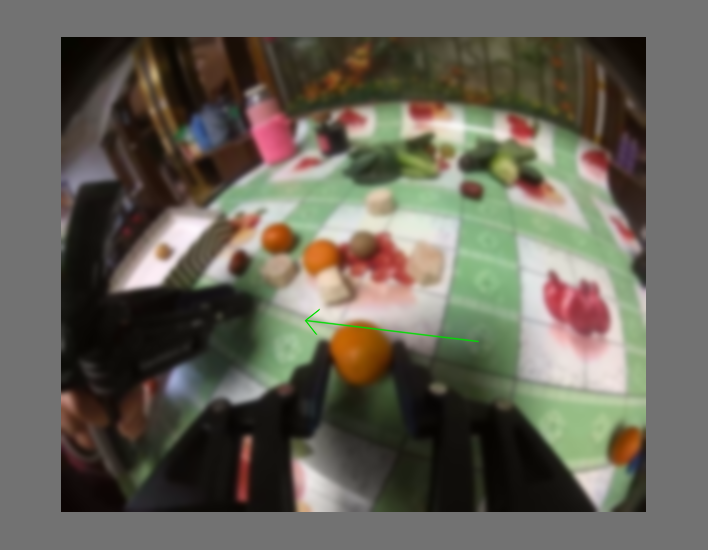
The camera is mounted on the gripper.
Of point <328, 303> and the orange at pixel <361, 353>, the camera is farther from point <328, 303>.
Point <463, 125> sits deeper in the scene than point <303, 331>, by 182mm.
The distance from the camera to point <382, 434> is 102mm.
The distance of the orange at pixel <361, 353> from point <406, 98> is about 1250mm.
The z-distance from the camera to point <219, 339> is 164mm.
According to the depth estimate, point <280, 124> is 367mm from the camera.
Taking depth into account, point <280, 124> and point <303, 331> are 421mm apart.
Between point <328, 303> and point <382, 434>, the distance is 95mm.
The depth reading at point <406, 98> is 874mm.
